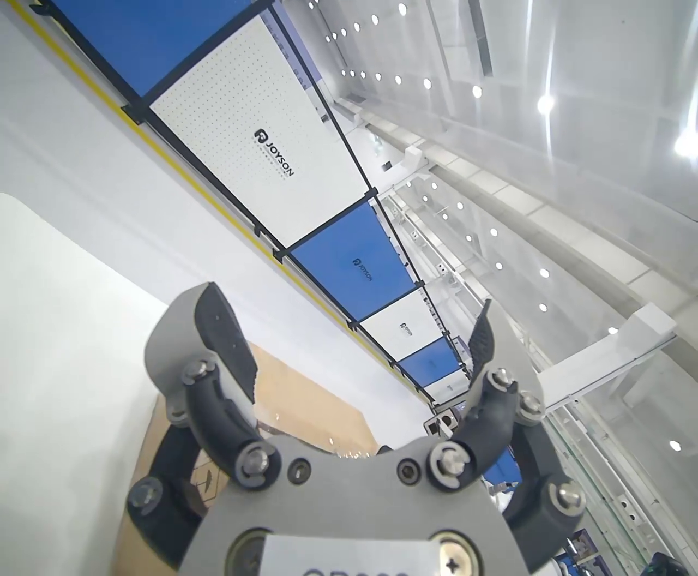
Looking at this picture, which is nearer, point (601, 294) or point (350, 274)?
point (350, 274)

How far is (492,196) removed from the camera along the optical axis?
325.28 inches

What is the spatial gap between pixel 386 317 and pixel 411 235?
616.2cm

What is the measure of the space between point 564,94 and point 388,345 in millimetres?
7331

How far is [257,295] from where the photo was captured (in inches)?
77.27

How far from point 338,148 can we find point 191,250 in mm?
1373

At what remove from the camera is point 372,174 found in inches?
375.81

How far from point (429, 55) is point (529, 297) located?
26.586 ft

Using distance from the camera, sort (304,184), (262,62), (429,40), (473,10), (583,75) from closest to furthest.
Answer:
(262,62), (304,184), (583,75), (473,10), (429,40)

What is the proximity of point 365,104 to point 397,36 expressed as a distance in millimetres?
2418

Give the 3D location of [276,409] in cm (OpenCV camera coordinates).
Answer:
(-9.5, 14.5, 30.5)

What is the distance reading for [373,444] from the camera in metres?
0.484

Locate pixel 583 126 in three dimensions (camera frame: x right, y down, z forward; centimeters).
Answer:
(547.2, -389.9, 581.4)

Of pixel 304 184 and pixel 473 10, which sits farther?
pixel 473 10

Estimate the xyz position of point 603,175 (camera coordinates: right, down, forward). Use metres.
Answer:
(6.132, -2.784, 6.037)

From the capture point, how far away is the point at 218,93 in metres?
1.701

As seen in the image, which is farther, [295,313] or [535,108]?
[535,108]

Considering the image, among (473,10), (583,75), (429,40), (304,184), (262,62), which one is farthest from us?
(429,40)

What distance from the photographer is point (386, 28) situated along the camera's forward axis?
8.356m

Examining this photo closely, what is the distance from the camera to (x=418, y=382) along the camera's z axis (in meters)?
5.229

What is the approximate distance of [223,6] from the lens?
1.419 meters

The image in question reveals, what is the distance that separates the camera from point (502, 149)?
786.1cm

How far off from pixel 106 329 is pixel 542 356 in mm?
9298
